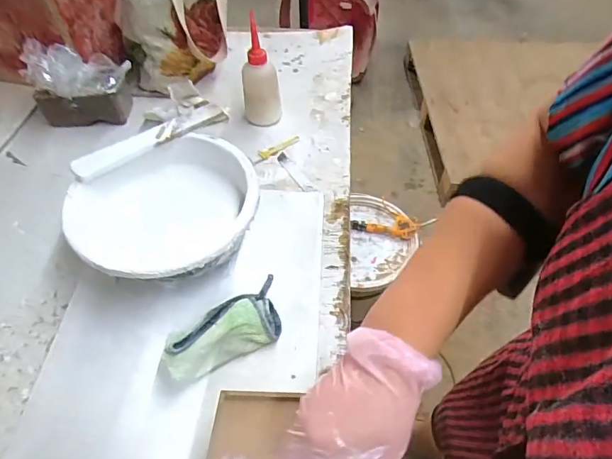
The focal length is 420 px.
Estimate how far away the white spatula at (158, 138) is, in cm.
55.0
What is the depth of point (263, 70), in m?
0.66
